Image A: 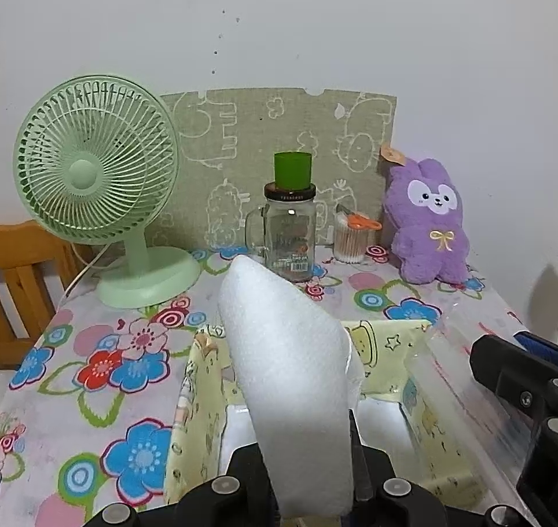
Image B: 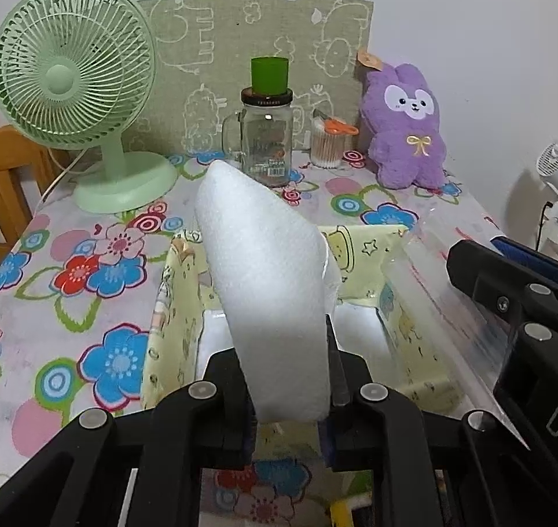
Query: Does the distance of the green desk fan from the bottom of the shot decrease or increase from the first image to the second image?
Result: Increase.
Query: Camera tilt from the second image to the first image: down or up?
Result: Up.
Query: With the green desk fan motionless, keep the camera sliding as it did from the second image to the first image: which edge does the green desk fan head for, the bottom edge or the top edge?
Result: The bottom edge.
